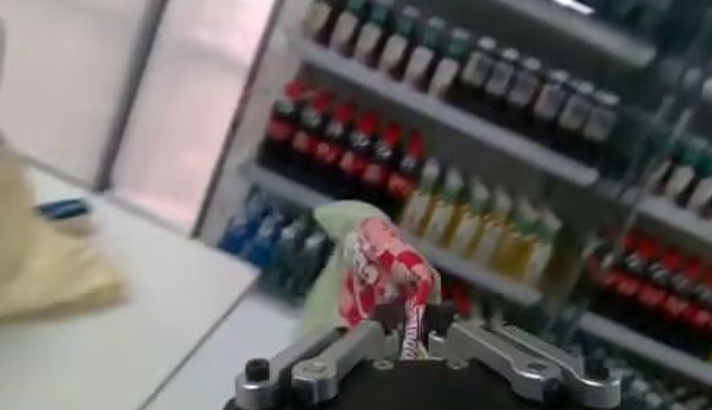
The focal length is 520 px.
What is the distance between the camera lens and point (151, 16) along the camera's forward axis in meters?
1.971

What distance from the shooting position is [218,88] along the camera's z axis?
2120 millimetres

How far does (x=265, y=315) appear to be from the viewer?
1.978 feet

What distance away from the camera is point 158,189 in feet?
7.340

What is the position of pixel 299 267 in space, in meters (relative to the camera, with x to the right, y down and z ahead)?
(-0.155, 0.172, 1.452)

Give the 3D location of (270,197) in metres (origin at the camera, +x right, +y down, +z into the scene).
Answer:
(-0.278, -0.027, 1.699)

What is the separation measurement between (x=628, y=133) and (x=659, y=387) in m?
0.796

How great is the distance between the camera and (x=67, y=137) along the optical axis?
2.086 m

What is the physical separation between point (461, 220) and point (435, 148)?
35.5 cm

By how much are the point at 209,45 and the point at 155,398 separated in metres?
1.891

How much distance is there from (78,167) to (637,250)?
6.770ft

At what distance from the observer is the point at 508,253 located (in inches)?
55.15

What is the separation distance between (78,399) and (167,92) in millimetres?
1930

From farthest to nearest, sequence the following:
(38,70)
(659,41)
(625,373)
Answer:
(38,70)
(625,373)
(659,41)

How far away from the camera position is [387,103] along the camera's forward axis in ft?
5.403

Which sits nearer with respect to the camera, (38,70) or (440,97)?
(440,97)

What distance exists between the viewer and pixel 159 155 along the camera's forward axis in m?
2.201

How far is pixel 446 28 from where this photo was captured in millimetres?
1349

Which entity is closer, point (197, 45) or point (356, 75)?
point (356, 75)

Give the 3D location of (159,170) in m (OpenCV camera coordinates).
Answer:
(-0.832, -0.147, 2.218)

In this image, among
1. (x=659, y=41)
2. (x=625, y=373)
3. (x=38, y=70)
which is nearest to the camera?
(x=659, y=41)

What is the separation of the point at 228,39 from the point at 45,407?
190.2cm
